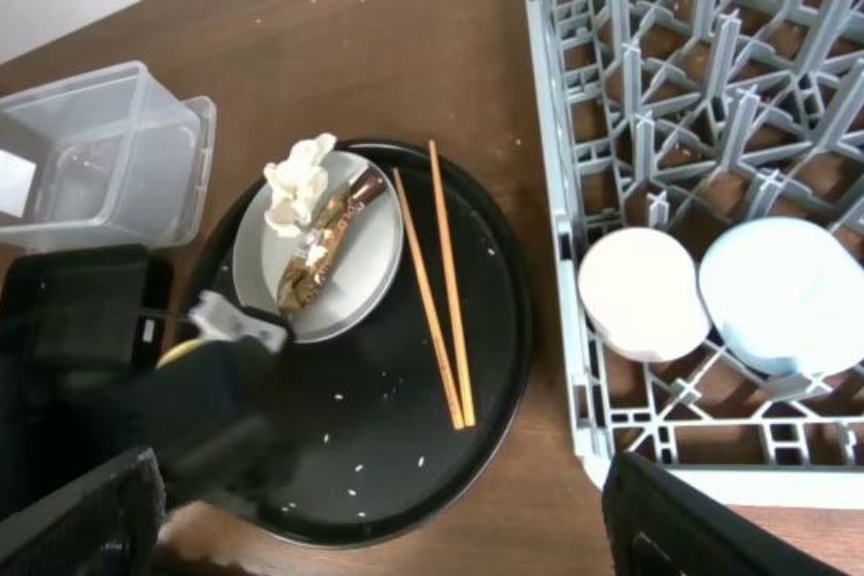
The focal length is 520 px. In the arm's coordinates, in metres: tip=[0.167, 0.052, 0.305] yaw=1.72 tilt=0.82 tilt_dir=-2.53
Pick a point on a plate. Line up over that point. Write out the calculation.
Plate: pixel (367, 263)
Spot straight below the gripper: (569, 448)
Gap right in the image ~ -0.161 m
Gap up in the image ~ 0.161 m
Image right, in the arm's axes = (cos(yaw), sin(yaw)) = (cos(1.72), sin(1.72)) = (-0.149, 0.989)
Image up, in the arm's axes = (-sin(yaw), cos(yaw)) = (-0.989, -0.149)
Move = gap right * image right + gap up * image up = -0.161 * (-0.149, 0.989) + 0.161 * (-0.989, -0.149) = (-0.135, -0.183) m
Goal = tip + move = (0.167, 0.052) + (-0.135, -0.183) = (0.032, -0.131) m
Length of the move = sqrt((-0.135)**2 + (-0.183)**2) = 0.227 m
Lined up before the move (within 0.02 m)? 0.227 >= 0.02, so no
